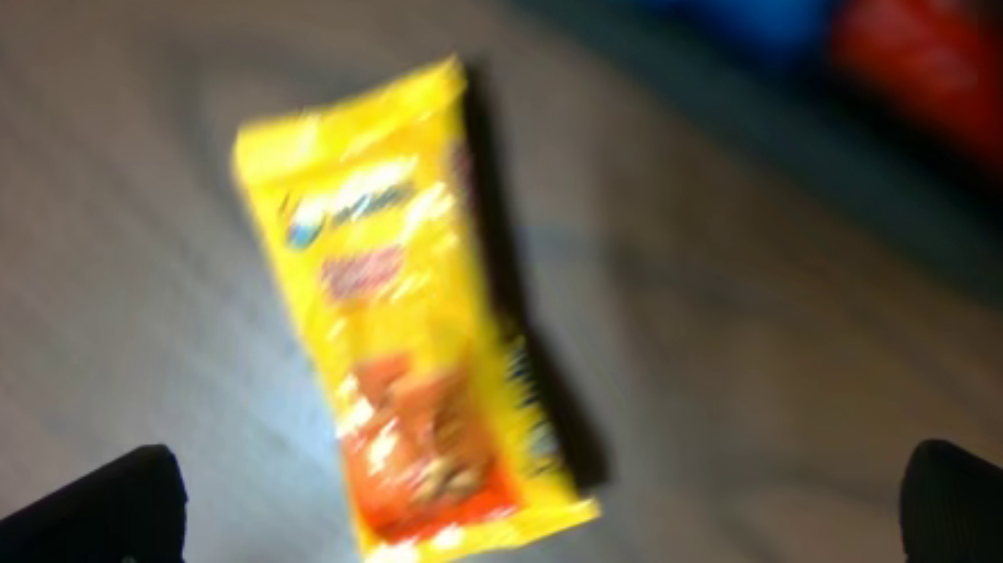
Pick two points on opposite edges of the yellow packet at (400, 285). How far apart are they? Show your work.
True size ≈ 12.2 cm
Opposite edges: (343, 103), (485, 551)
Size in the image = √((485 − 343)² + (551 − 103)²) = 470 px
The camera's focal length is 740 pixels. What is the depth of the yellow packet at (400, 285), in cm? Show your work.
Distance = focal length × true size / size in the image = 740 × 12.2 / 470 = 19.2 cm
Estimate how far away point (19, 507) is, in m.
0.229
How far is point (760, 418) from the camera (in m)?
0.196
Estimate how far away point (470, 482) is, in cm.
18.3
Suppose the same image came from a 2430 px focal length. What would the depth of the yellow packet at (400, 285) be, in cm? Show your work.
Distance = focal length × true size / size in the image = 2430 × 12.2 / 470 = 63.1 cm
